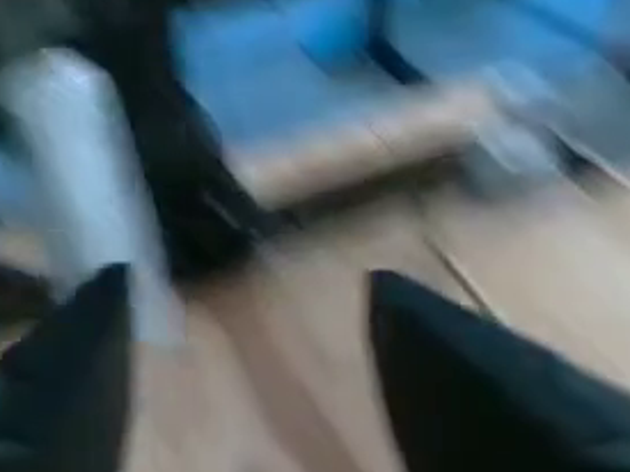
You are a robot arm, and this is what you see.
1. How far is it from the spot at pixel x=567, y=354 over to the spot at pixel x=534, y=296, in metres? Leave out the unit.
0.043
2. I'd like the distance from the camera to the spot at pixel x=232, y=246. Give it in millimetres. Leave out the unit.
721
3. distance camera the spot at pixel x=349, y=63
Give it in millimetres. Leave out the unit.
2884
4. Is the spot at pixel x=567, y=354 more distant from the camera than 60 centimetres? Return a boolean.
False
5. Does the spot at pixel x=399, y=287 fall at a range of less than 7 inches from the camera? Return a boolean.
True
